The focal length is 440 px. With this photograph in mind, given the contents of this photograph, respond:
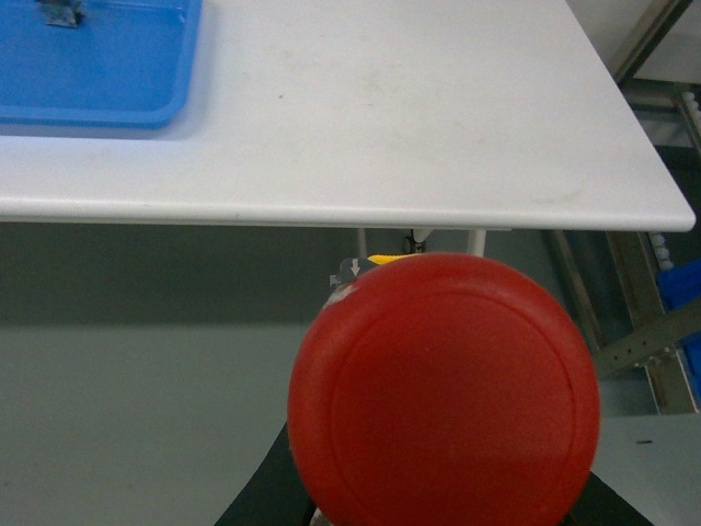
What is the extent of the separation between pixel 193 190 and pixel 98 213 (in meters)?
0.081

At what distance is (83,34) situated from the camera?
476 millimetres

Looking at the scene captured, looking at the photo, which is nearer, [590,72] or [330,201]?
[330,201]

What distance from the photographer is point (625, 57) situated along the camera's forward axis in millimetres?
1035

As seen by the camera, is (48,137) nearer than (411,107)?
Yes

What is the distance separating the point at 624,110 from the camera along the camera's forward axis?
57.4cm

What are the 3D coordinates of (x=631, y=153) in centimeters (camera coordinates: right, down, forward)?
(32.4, -15.1, 53.2)

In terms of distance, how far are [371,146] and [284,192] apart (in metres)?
0.113

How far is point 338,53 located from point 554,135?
0.277 meters

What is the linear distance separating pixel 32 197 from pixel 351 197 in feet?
0.892

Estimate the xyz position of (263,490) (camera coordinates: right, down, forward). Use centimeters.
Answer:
(-1.4, 3.0, 6.3)

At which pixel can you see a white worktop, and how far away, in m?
[374, 110], 0.494 m

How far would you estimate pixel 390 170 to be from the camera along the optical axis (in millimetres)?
452

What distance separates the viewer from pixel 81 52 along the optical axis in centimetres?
46.1

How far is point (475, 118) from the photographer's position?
51.6 centimetres

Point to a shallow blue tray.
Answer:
(99,65)

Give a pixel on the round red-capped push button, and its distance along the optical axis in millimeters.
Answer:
(445, 393), 54 millimeters

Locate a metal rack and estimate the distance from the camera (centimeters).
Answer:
[646,318], 105.1 centimeters

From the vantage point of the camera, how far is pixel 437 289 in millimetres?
57

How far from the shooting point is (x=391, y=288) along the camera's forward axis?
0.061 m

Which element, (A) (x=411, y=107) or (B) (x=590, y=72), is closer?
(A) (x=411, y=107)
